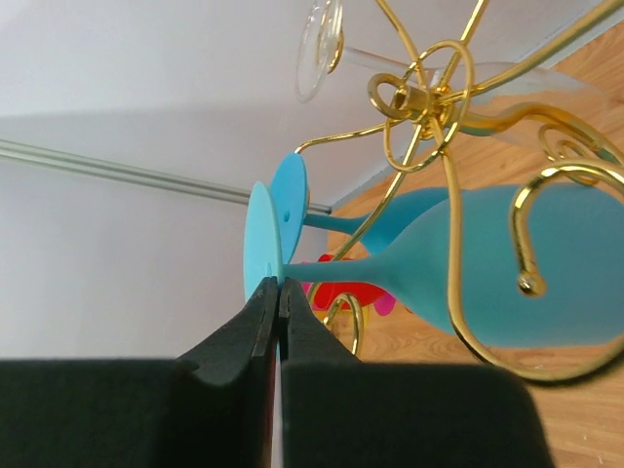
Q1. Which is more close to camera, the surface at (216, 153) or the surface at (231, 50)?
(A) the surface at (216, 153)
(B) the surface at (231, 50)
A1. (B) the surface at (231, 50)

Q2. Out of the surface at (343, 101) and the surface at (319, 236), which one is the farther away?
(A) the surface at (319, 236)
(B) the surface at (343, 101)
A2. (A) the surface at (319, 236)

Q3. Looking at this photo, would you say the surface at (78, 105) is nearer to the camera than the surface at (61, 64)?
(A) No
(B) Yes
A3. (A) No

Q4. How far from the camera would you say the surface at (292, 96) is?
(A) 12.0 inches
(B) 25.8 inches
A4. (B) 25.8 inches

Q5. Measure how far the surface at (292, 96) and the surface at (61, 64) are from each other.
(A) 4.6 inches
(B) 6.7 inches
(C) 13.7 inches
(D) 9.6 inches
A5. (C) 13.7 inches

